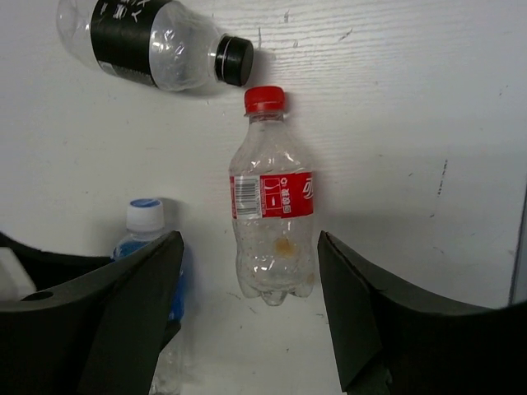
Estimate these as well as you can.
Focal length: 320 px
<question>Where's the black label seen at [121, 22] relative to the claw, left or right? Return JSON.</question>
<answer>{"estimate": "left"}</answer>
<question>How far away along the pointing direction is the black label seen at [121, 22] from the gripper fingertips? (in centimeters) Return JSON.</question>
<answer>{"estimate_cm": 14}</answer>
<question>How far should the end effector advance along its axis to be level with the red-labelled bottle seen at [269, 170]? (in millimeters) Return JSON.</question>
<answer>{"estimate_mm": 80}</answer>
